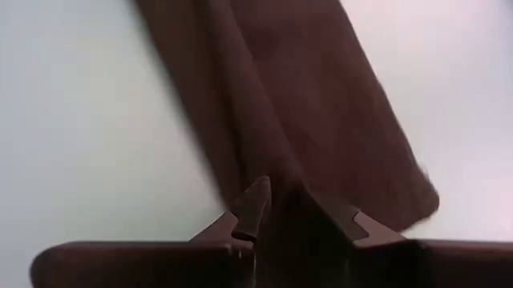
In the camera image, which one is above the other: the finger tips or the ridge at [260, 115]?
The ridge at [260, 115]

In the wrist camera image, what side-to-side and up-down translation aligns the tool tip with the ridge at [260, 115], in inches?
Left by 0.4 inches / up by 0.9 inches

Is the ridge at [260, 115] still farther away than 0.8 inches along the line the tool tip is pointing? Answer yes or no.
Yes

